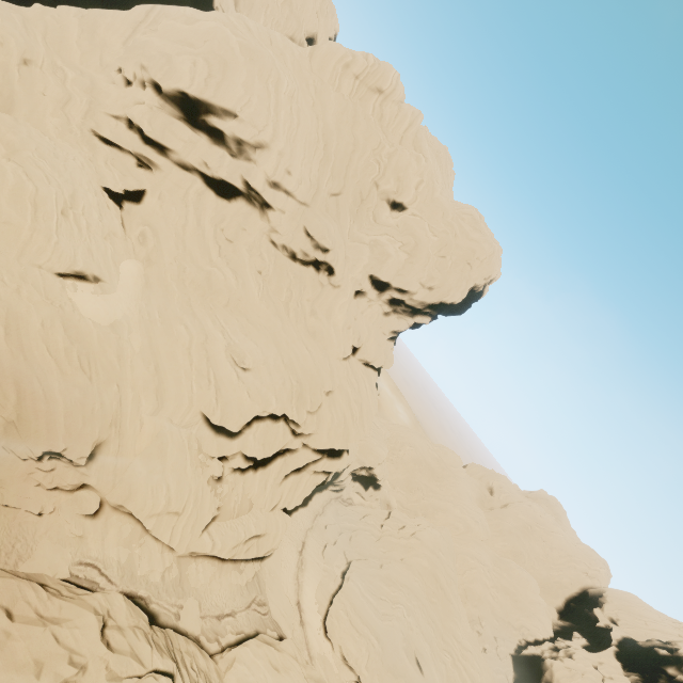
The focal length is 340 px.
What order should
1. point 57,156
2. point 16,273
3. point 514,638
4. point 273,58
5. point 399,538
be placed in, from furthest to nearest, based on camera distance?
point 514,638, point 399,538, point 273,58, point 57,156, point 16,273

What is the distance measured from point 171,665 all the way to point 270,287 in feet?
91.2

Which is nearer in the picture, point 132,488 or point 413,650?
point 132,488

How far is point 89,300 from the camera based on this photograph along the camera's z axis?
78.0 feet

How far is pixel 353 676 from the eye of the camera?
37156mm

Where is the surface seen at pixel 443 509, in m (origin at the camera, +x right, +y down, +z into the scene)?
(22.94, 37.84, 76.88)

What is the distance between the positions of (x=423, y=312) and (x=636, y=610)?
246ft

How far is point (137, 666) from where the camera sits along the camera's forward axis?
16312mm

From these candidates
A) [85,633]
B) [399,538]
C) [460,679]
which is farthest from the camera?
[399,538]

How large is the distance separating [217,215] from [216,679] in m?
35.3

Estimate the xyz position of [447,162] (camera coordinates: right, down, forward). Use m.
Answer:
(18.13, -30.52, 58.31)

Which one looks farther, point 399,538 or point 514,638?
point 514,638

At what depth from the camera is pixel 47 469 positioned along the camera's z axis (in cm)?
1969

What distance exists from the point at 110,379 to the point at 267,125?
2400cm

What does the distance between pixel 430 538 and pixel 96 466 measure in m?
45.8

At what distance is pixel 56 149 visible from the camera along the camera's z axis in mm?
25969

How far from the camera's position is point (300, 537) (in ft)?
150

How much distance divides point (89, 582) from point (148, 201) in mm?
29153

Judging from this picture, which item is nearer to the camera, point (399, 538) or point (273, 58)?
point (273, 58)

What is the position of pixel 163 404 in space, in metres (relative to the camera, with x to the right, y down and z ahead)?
(-12.93, 4.62, 24.84)

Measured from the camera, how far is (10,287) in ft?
68.6

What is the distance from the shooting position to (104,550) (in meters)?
22.3

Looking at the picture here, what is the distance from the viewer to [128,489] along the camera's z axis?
73.4 feet
